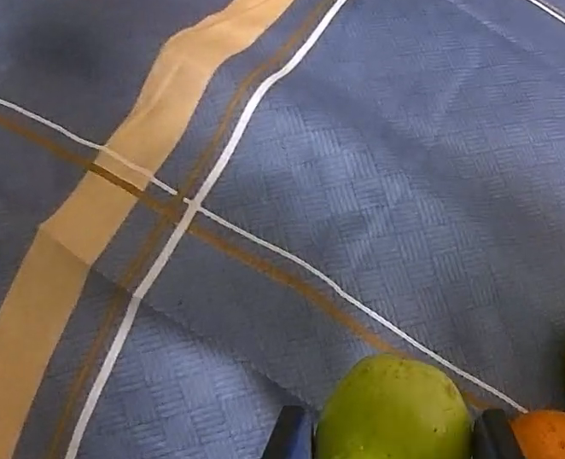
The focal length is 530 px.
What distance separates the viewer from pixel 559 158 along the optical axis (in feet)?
0.711

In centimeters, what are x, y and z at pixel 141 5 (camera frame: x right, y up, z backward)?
(-6.9, 10.4, -22.5)

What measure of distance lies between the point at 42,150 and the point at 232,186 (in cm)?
7.9

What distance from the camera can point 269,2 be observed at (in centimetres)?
23.2

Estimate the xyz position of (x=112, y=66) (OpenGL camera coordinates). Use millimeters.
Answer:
(-74, 69, -209)

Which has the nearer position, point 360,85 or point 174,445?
point 174,445

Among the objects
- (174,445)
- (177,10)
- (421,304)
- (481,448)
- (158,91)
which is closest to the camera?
(481,448)

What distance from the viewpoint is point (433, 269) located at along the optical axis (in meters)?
0.188

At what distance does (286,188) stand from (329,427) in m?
0.101

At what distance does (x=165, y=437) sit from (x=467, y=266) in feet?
0.411

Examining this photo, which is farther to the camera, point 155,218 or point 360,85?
point 360,85

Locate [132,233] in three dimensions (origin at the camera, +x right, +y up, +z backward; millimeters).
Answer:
(-53, -1, -181)

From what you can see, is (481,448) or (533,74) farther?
(533,74)

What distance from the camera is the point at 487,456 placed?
9.0cm

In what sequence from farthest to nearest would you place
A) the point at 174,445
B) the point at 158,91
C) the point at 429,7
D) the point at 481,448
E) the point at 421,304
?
the point at 429,7
the point at 158,91
the point at 421,304
the point at 174,445
the point at 481,448

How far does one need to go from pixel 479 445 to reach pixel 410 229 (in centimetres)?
10.7

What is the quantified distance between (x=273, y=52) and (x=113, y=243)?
0.105 m

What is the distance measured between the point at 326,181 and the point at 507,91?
0.349 feet

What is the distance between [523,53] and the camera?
0.242 metres

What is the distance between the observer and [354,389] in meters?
0.115

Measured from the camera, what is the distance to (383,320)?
17.8cm

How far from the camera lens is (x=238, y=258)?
18.2 centimetres

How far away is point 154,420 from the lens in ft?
0.517
